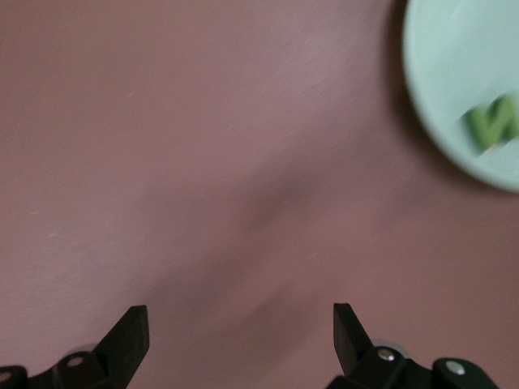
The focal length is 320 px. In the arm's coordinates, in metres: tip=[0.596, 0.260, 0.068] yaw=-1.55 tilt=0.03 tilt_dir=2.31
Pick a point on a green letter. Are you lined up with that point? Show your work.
Green letter: pixel (494, 121)
Going straight down, the gripper lands at: (247, 264)
Error right in the picture ≈ 0.169 m
Error up in the picture ≈ 0.101 m
Picture right, in the arm's axes = (cos(yaw), sin(yaw)) = (cos(-1.55), sin(-1.55)) = (0.021, -1.000)
Picture up, in the arm's axes = (-sin(yaw), cos(yaw)) = (1.000, 0.021)
Move = error right × picture right + error up × picture up = 0.169 × (0.021, -1.000) + 0.101 × (1.000, 0.021) = (0.105, -0.167) m
Goal = tip + move = (0.596, 0.260) + (0.105, -0.167) = (0.701, 0.093) m
Distance to move = √(0.105² + (-0.167)²) = 0.197 m
Lined up (within 0.02 m)? 0.197 ≥ 0.02, so no
